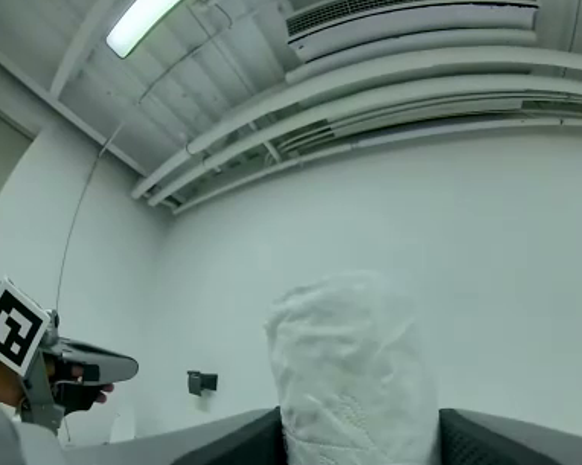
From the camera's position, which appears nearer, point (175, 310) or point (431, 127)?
point (431, 127)

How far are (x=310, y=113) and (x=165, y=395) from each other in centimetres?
226.4

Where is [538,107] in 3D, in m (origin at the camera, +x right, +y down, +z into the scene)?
(1.499, -0.985, 0.944)

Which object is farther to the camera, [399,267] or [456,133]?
[456,133]

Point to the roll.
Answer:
(357, 421)

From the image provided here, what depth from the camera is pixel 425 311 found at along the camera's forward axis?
0.82m

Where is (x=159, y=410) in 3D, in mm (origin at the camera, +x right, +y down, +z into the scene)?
(-1192, 1336, 1511)

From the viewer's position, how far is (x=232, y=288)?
5.199 ft

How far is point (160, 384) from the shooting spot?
63.90 inches

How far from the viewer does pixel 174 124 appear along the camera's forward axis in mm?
2068

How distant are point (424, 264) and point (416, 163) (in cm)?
67.9

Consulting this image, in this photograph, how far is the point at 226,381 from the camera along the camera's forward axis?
1245mm

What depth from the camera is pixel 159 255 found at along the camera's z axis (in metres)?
2.59

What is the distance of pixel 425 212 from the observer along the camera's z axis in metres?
1.07

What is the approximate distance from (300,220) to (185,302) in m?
1.18

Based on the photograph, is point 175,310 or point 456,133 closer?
point 456,133

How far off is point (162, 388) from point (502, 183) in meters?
2.76

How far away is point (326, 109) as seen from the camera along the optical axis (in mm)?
1368
